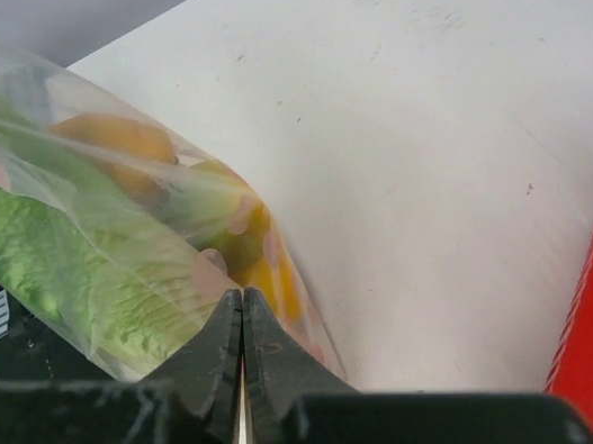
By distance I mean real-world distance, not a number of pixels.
pixel (429, 327)–pixel (228, 99) distance: 33.6 cm.
pixel (288, 233) or pixel (228, 99) in front: Pixel (288, 233).
pixel (429, 327)/pixel (74, 17) farther from lens: Pixel (74, 17).
pixel (351, 62) distance from pixel (548, 186): 24.1 cm.
